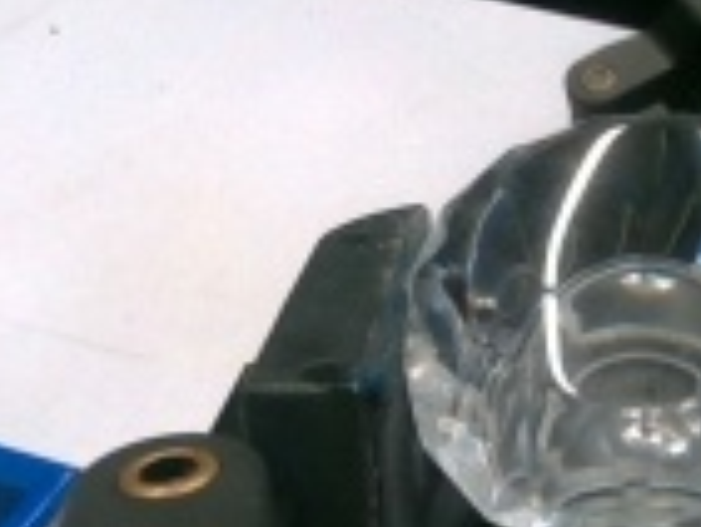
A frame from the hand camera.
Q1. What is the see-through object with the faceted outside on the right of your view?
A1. It looks like a clear, faceted glass or cup.

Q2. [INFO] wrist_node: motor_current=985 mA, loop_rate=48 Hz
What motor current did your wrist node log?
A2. The logged motor current was 985 mA.

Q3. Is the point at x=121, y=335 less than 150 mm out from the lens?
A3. No

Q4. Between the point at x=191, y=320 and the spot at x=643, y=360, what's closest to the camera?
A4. spot at x=643, y=360

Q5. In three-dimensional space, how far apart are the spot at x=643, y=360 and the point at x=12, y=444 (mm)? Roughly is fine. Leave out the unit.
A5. 211

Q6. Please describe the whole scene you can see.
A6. A clear, faceted vessel sits on the right, next to dark gripper parts with brass-coloured ringed holes. Behind them is a plain, whitish surface, and a bit of something bright blue shows at the lower left. The picture is rather blurry.

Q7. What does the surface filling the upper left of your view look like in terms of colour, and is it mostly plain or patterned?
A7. Whitish and mostly plain

